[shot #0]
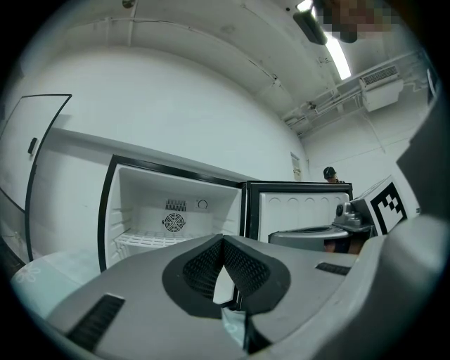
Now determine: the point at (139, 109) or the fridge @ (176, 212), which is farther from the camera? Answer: the point at (139, 109)
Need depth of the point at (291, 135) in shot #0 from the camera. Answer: roughly 2019 millimeters
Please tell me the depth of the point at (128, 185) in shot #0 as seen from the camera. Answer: roughly 258 millimeters
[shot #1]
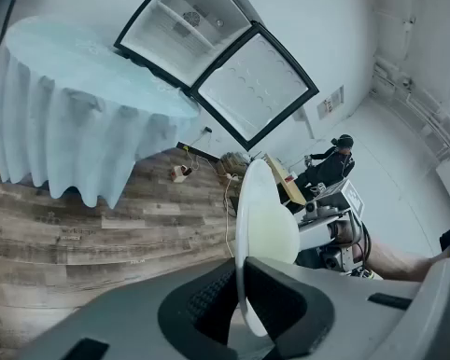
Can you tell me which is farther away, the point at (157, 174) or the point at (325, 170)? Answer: the point at (325, 170)
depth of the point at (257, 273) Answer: roughly 82 millimeters
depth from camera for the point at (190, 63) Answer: roughly 680 millimeters
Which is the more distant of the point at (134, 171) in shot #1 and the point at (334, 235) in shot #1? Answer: the point at (134, 171) in shot #1
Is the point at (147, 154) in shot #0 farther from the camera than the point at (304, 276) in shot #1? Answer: yes
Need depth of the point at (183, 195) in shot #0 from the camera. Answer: roughly 449 millimeters
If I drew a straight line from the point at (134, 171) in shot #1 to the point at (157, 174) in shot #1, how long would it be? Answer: roughly 203 millimeters
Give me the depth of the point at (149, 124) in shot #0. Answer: roughly 646 millimeters
